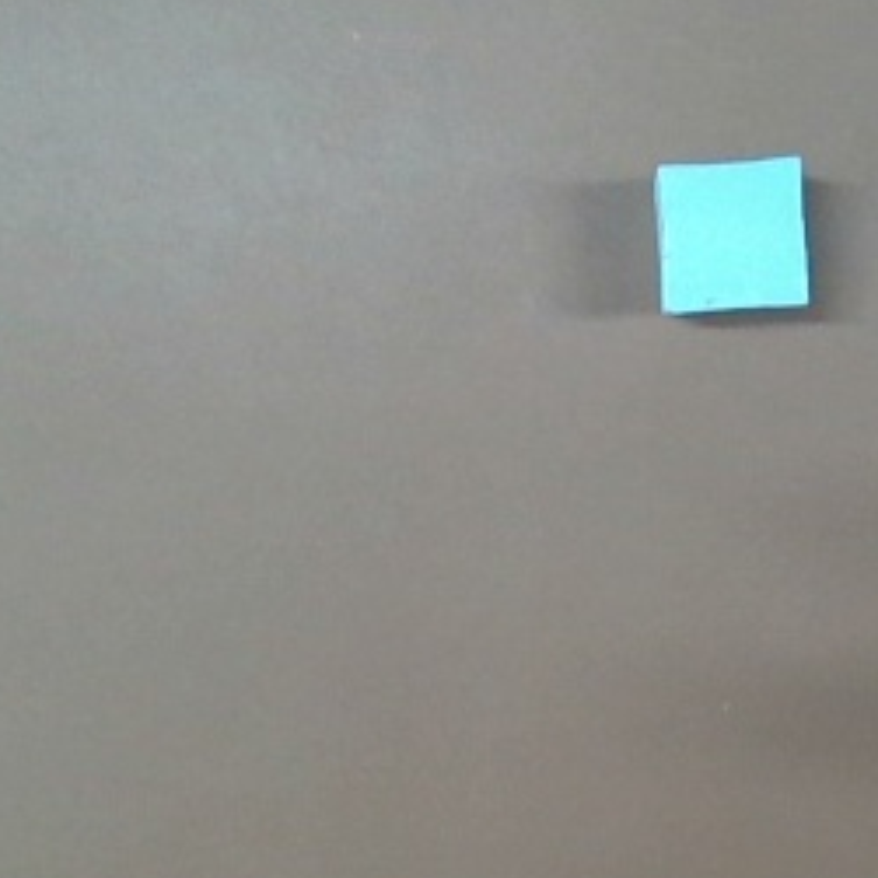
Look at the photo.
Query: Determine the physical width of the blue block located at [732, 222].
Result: Approximately 5.8 cm.
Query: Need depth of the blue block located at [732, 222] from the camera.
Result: Approximately 54.7 cm.
